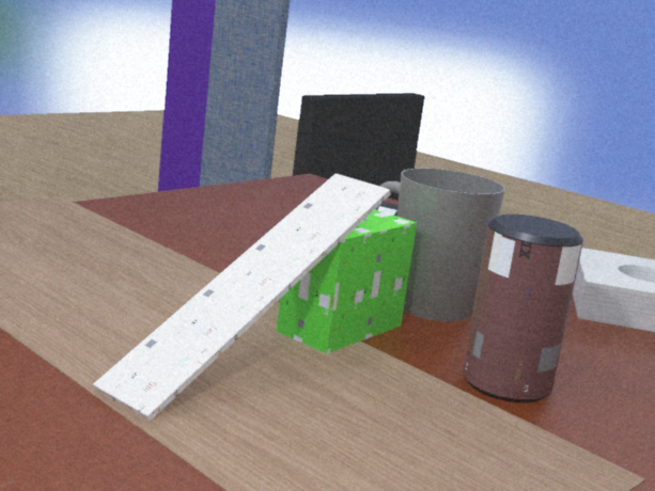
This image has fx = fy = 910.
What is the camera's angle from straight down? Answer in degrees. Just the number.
74
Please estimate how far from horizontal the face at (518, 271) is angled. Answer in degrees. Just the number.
90
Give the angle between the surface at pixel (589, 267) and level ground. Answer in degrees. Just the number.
1
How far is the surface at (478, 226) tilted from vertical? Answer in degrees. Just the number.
3
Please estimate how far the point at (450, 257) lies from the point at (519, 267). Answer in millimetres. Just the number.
149
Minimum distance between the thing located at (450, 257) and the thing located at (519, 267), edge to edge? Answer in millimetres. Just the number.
80
